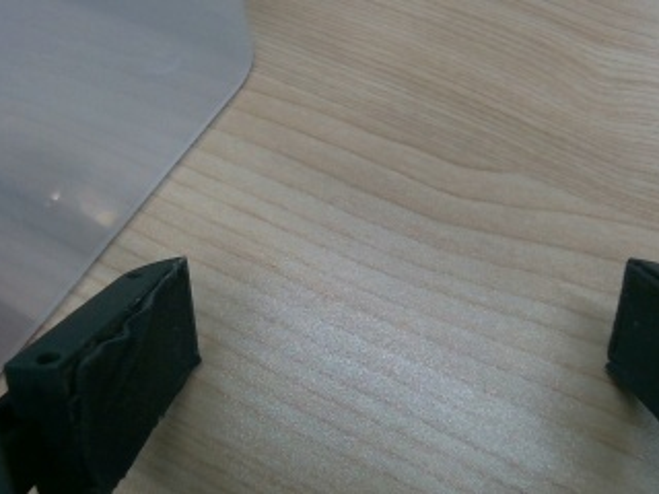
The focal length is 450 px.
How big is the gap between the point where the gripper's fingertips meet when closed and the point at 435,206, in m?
0.022

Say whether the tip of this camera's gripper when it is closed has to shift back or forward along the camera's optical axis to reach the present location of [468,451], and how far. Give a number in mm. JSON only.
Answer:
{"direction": "back", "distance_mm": 24}

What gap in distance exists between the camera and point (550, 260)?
0.105 meters

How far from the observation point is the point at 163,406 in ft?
0.258

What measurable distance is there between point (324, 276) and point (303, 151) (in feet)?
0.125

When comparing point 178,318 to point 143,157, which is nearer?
point 178,318

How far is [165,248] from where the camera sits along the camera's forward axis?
0.112 meters

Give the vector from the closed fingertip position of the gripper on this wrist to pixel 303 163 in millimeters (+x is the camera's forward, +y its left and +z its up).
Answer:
(10, 24, 31)

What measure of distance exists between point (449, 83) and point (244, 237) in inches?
3.04

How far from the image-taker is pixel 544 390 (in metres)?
0.092

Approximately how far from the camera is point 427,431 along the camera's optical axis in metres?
0.090

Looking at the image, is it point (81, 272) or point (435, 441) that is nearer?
point (435, 441)

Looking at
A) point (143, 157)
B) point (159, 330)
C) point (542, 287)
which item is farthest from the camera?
point (143, 157)

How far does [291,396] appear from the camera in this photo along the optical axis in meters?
0.095

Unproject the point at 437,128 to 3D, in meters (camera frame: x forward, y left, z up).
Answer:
(0.125, -0.031, 0.034)

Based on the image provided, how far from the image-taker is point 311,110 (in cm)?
13.1

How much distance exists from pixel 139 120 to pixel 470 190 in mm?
95

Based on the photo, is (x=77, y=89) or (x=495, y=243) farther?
(x=77, y=89)

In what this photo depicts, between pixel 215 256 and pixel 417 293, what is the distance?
49 millimetres

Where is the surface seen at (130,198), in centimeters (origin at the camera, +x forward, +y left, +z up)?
(11.9, 5.1, 1.2)

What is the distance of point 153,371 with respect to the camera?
0.243 ft

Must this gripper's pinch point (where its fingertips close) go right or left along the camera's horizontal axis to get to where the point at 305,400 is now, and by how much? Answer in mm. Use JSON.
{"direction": "left", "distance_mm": 22}

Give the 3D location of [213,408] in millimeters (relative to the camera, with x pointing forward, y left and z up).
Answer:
(95, 24, -34)

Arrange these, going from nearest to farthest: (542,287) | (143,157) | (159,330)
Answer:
1. (159,330)
2. (542,287)
3. (143,157)

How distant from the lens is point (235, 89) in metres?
0.135

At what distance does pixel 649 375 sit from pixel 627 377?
0.044 ft

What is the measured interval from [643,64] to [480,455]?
0.420ft
